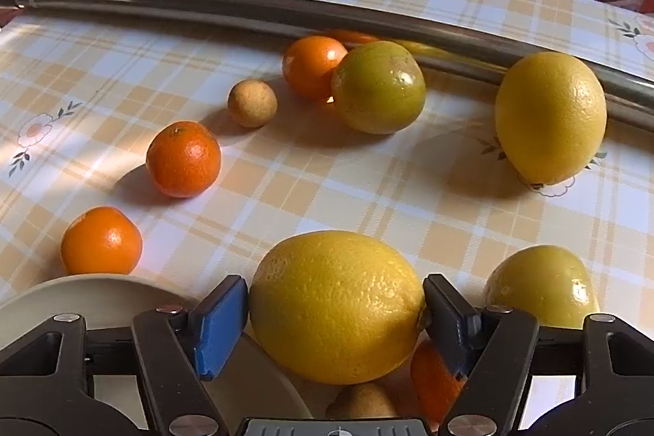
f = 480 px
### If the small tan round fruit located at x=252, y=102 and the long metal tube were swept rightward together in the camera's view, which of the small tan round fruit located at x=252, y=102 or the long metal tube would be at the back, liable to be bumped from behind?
the small tan round fruit

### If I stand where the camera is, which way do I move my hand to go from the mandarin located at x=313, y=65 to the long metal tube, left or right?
right

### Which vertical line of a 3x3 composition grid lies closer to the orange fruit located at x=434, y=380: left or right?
right

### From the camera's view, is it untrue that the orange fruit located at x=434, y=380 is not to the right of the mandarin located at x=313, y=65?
yes

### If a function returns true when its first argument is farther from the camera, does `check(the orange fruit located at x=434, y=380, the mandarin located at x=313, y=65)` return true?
no

